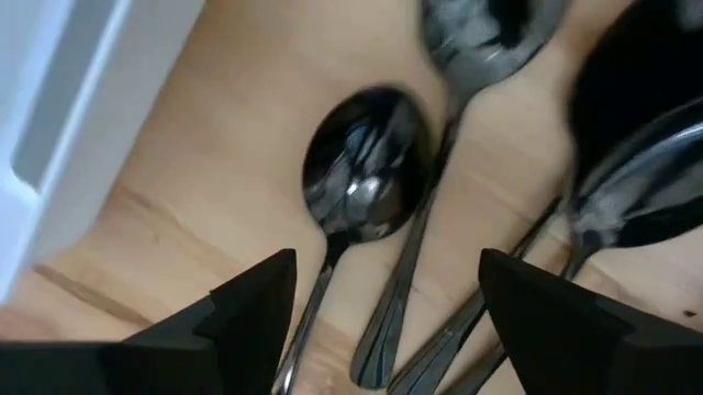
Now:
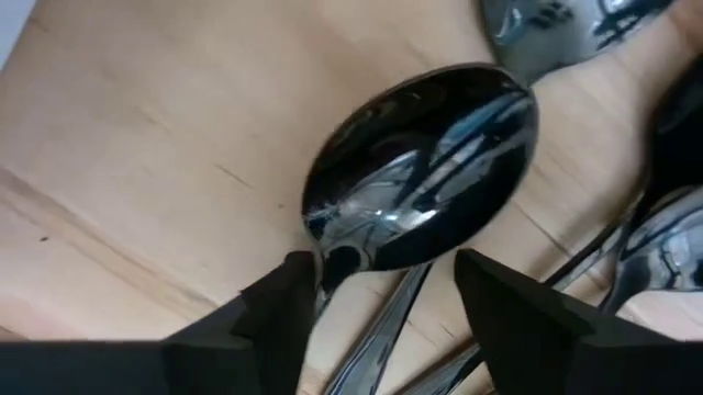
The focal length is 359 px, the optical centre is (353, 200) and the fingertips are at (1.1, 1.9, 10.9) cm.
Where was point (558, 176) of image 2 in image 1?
[515, 166]
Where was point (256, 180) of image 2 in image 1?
[286, 181]
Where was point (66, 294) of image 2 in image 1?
[168, 278]
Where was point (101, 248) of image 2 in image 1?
[195, 243]
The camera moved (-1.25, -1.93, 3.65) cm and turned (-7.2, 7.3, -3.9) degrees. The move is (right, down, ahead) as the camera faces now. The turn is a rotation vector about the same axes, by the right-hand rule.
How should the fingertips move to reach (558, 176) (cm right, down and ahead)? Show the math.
Match in image 1: (515, 166)
Lens distortion: small
Without the rotation = (515, 166) rotated by (7.2, -7.3, 3.9) degrees = (468, 132)
Disparity in x = 468 - 558 = -90 px
Pixels from centre = 468 - 353 = 115 px
Depth = (focal length · move right - pixels from centre · move ahead) / disparity = (359 · (-1.25) - 115 · 3.65) / (-90) = (-448.75 - 419.75) / (-90) = -868.5 / (-90) = 9.7 cm
Right of the camera = (x - centre x) · depth / focal length = (558 - 353) · 9.7 / 359 = 5.5 cm
Down from the camera = (y - centre y) · depth / focal length = (176 - 200) · 9.7 / 359 = -0.6 cm
Offset = (right, down, depth) - fingertips = (5.5, -0.6, 9.7) - (1.1, 1.9, 10.9) = (4.4, -2.5, -1.2) cm
Would closing now pinch that exact spot? no
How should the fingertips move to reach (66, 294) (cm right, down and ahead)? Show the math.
Match in image 1: (168, 278)
Lens distortion: small
Without the rotation = (168, 278) rotated by (7.2, -7.3, 3.9) degrees = (106, 221)
Disparity in y = 221 - 294 = -73 px
Pixels from centre = 221 - 200 = 21 px
Depth = (focal length · move down - pixels from centre · move ahead) / disparity = (359 · (-1.93) - 21 · 3.65) / (-73) = (-692.87 - 76.65) / (-73) = -769.52 / (-73) = 10.5 cm
Right of the camera = (x - centre x) · depth / focal length = (66 - 353) · 10.5 / 359 = -8.4 cm
Down from the camera = (y - centre y) · depth / focal length = (294 - 200) · 10.5 / 359 = 2.7 cm
Offset = (right, down, depth) - fingertips = (-8.4, 2.7, 10.5) - (1.1, 1.9, 10.9) = (-9.5, 0.8, -0.4) cm
Would closing now pinch that exact spot? no
